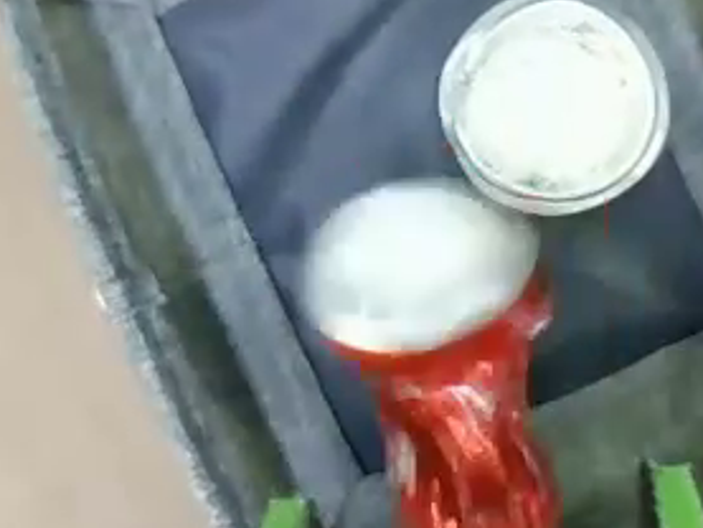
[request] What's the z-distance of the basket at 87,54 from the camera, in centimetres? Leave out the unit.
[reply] 33.6
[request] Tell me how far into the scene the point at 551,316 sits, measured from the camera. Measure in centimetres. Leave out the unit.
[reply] 34.0
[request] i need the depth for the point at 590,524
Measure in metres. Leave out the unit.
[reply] 0.307
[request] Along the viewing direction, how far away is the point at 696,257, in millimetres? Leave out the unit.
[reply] 328
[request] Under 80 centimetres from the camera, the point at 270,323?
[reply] Yes
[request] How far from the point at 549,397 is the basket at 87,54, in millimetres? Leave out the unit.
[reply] 219
